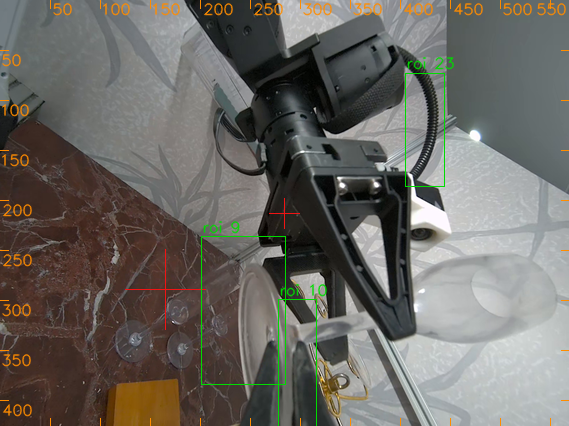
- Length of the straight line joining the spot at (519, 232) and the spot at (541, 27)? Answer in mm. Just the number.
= 423
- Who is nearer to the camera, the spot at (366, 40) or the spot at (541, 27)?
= spot at (366, 40)
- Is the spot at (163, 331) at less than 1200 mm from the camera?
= yes
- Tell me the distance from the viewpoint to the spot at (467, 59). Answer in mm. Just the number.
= 676
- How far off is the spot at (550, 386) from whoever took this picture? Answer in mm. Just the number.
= 465
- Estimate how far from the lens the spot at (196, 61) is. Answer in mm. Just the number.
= 561
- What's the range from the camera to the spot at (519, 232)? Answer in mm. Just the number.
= 615
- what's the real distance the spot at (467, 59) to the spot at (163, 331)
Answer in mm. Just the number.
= 1013
